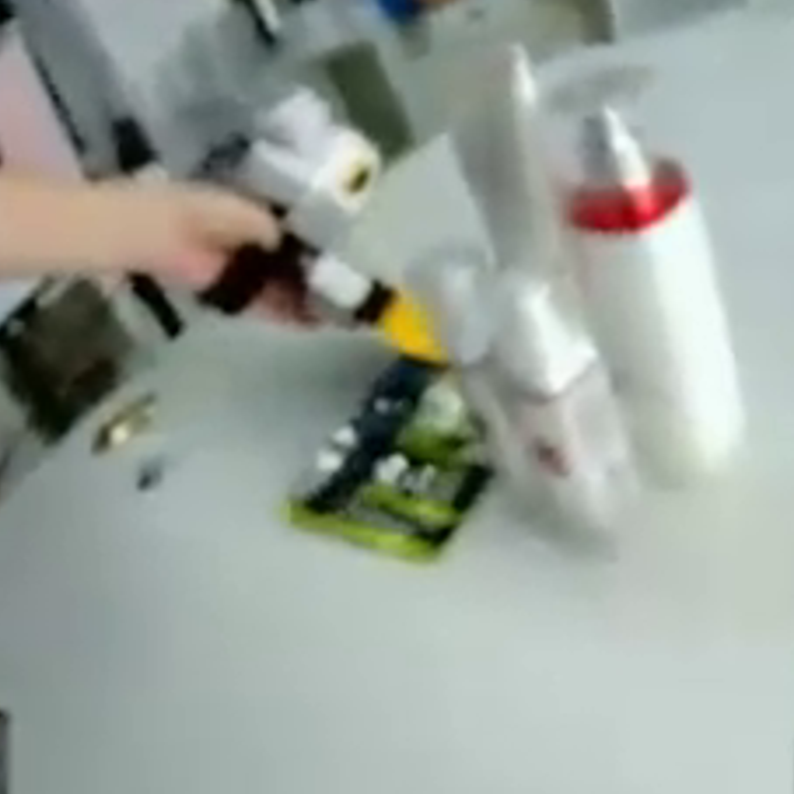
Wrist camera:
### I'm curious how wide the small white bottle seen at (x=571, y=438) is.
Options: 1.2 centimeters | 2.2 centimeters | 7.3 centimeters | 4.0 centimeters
4.0 centimeters

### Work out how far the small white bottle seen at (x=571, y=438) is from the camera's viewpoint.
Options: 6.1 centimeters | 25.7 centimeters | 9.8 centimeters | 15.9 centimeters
25.7 centimeters

